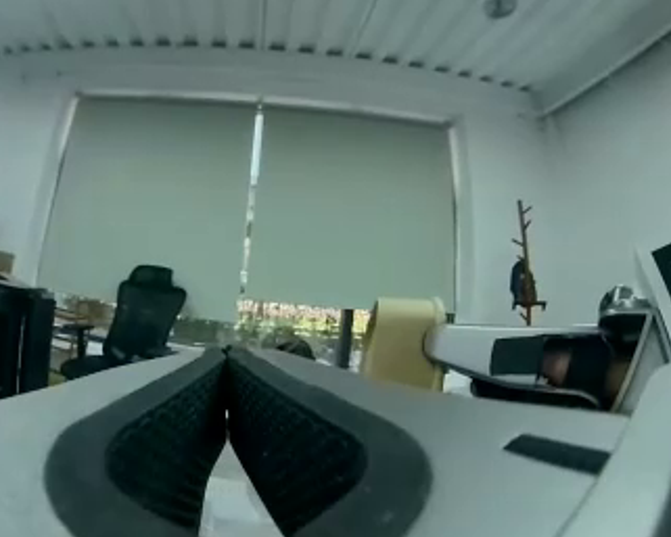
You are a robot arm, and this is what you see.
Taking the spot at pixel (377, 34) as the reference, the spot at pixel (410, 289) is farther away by 0.7 meters.
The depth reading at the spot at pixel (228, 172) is 2.3 meters.
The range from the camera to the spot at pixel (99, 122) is 2.0 meters.
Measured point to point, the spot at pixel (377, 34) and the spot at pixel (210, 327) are 2.6 meters apart.
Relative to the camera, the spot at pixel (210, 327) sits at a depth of 2.3 meters.
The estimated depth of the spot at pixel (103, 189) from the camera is 2.0 meters.
